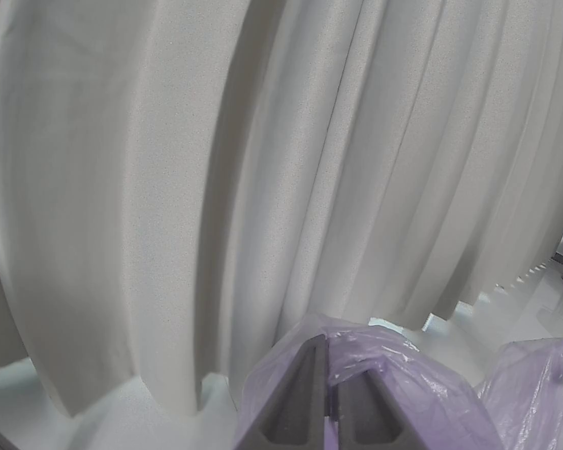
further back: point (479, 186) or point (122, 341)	point (479, 186)
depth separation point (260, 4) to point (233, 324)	14.5 centimeters
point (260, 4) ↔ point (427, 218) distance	50.7 centimeters
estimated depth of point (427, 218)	52.0 centimeters
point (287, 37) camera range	25.4 centimeters
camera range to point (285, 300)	36.6 centimeters
